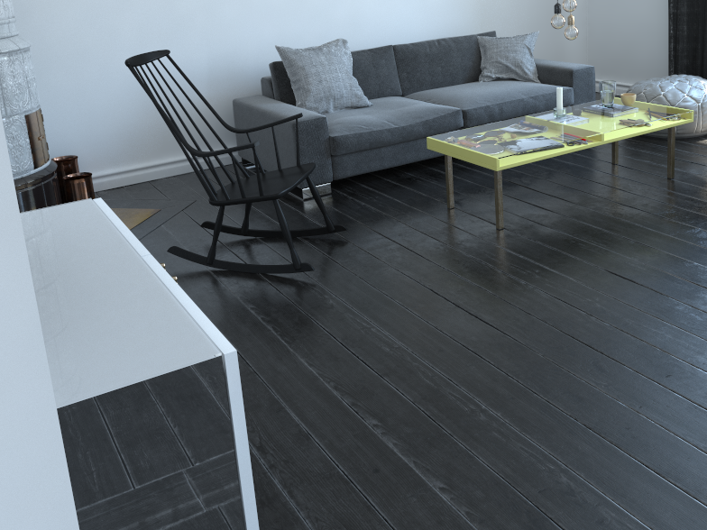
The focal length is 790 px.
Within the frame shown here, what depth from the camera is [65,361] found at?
8707 millimetres

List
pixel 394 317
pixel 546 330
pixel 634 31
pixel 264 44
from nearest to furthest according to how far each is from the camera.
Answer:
1. pixel 546 330
2. pixel 394 317
3. pixel 264 44
4. pixel 634 31

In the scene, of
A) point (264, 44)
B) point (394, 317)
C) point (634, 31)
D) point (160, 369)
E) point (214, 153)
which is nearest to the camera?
point (394, 317)

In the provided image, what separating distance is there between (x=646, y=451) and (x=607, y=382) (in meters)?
0.36

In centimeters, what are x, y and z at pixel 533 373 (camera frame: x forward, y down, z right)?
(274, 36, 60)

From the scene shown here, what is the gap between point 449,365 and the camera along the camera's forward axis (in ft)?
9.29

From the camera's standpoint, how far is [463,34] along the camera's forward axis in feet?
20.4

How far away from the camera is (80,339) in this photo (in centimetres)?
883

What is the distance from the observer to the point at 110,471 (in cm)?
145

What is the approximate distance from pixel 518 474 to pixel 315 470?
57 centimetres

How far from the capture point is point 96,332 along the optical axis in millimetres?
8868

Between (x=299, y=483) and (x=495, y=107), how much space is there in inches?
134

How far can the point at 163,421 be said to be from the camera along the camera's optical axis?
4.83ft

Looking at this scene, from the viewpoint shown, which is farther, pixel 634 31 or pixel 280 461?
pixel 634 31

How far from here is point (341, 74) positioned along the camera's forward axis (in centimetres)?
507

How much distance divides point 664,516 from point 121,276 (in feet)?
26.0

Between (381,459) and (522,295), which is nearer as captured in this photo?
(381,459)

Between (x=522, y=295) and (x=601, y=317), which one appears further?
(x=522, y=295)

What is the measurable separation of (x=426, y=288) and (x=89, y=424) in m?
2.16

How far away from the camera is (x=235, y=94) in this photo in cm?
547

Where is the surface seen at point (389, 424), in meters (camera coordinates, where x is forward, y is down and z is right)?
(2.55, 0.48, 0.11)

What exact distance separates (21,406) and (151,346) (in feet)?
27.5

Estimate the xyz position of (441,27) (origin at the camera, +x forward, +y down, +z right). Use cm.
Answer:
(610, -187, 70)
